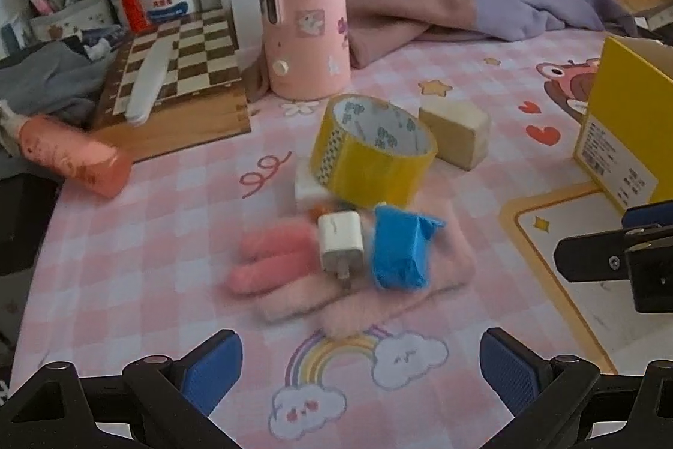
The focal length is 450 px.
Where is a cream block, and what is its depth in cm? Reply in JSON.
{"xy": [453, 134], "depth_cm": 34.1}
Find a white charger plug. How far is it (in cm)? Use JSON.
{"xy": [340, 242], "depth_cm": 25.8}
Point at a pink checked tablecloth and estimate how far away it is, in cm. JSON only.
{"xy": [132, 244], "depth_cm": 30.4}
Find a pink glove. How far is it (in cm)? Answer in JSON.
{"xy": [336, 286], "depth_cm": 26.3}
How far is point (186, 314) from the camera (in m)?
0.262
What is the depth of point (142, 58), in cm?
43.3
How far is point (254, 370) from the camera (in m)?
0.237
